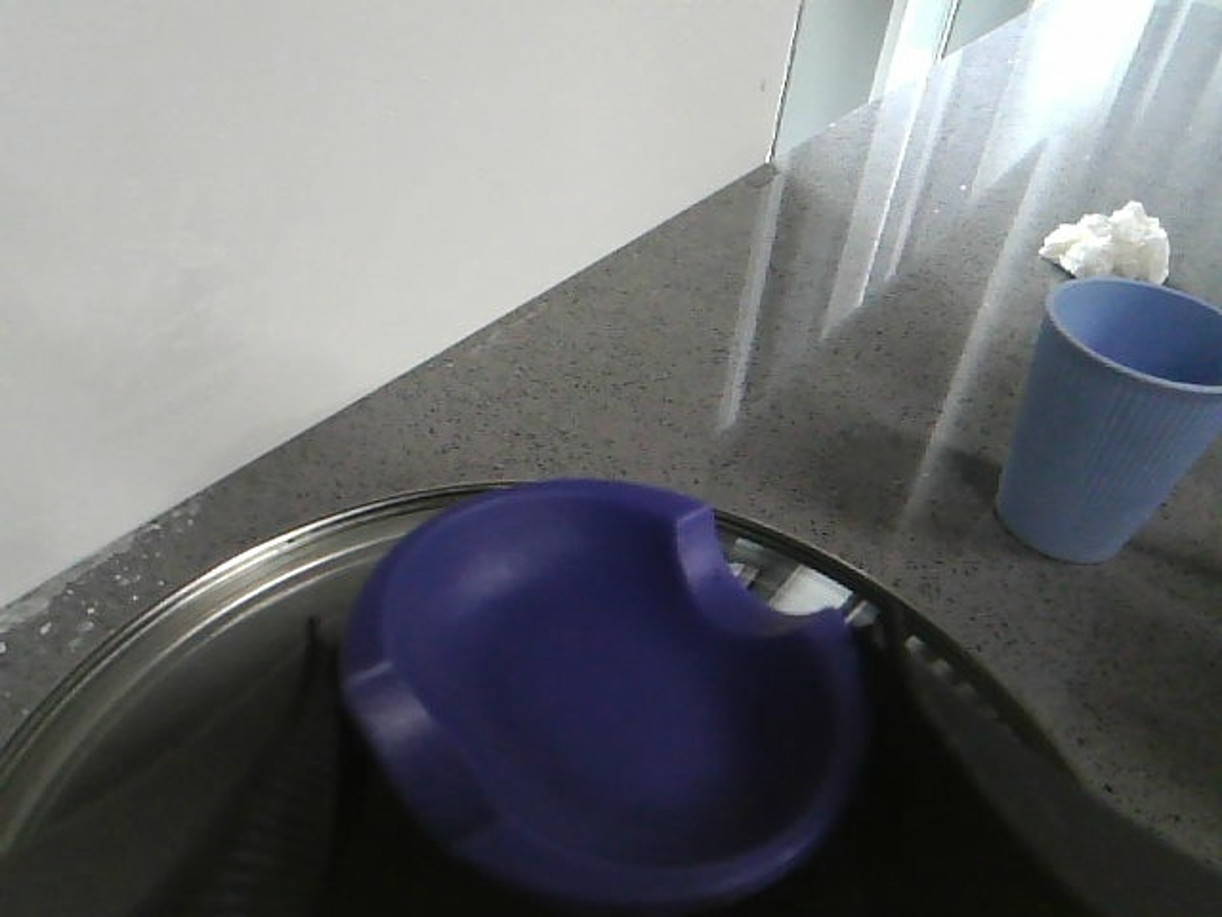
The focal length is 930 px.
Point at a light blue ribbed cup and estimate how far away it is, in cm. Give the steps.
Position in the image: (1121, 400)
Edge pixels: (1083, 563), (1155, 285)
Size in pixels = √((1155 - 1083)² + (563 - 285)²) = 287 px
Real size ≈ 11.8 cm
Distance = focal length × real size / size in pixels = 930 × 11.8 / 287 = 38.2 cm
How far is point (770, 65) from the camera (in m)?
0.660
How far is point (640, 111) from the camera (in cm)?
55.3
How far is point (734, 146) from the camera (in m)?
0.663
